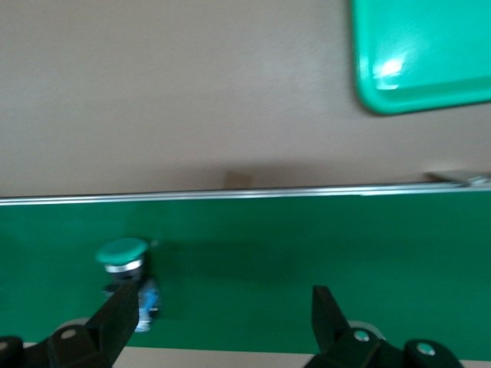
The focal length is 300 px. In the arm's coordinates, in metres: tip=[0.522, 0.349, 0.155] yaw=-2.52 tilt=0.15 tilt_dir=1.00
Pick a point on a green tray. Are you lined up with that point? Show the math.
Green tray: pixel (423, 50)
Going straight down, the gripper lands at: (248, 237)
Gap right in the picture ≈ 0.156 m
Gap up in the picture ≈ 0.160 m
Picture right, in the arm's axes = (cos(yaw), sin(yaw)) = (cos(-2.52), sin(-2.52)) = (-0.813, -0.582)
Picture up, in the arm's axes = (-sin(yaw), cos(yaw)) = (0.582, -0.813)
Move = gap right * picture right + gap up * picture up = 0.156 * (-0.813, -0.582) + 0.160 * (0.582, -0.813) = (-0.034, -0.221) m
Target = tip + move = (0.522, 0.349) + (-0.034, -0.221) = (0.488, 0.128) m
Length of the move = sqrt((-0.034)^2 + (-0.221)^2) = 0.224 m
Lined up (within 0.02 m)? 0.224 >= 0.02, so no
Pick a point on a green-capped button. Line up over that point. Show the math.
Green-capped button: pixel (118, 252)
Going straight down, the gripper lands at: (248, 237)
Gap right in the picture ≈ -0.100 m
Gap up in the picture ≈ -0.004 m
Picture right, in the arm's axes = (cos(yaw), sin(yaw)) = (cos(-2.52), sin(-2.52)) = (-0.813, -0.582)
Picture up, in the arm's axes = (-sin(yaw), cos(yaw)) = (0.582, -0.813)
Move = gap right * picture right + gap up * picture up = -0.100 * (-0.813, -0.582) + (-0.004) * (0.582, -0.813) = (0.079, 0.061) m
Target = tip + move = (0.522, 0.349) + (0.079, 0.061) = (0.601, 0.410) m
Length of the move = sqrt(0.079^2 + 0.061^2) = 0.100 m
Lined up before moving (within 0.02 m)? 0.100 >= 0.02, so no
